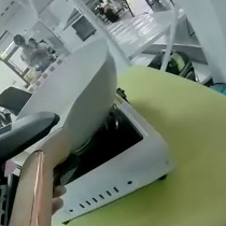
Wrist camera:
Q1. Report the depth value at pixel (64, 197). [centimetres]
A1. Around 25.5 centimetres.

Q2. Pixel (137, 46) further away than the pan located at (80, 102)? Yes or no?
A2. Yes.

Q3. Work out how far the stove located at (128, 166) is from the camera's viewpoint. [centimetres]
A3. Around 24.3 centimetres.

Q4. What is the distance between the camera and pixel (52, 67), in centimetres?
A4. Around 227.9 centimetres.

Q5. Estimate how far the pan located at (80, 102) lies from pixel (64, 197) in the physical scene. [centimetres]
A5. Around 17.1 centimetres.

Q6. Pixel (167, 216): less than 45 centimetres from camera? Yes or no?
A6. Yes.

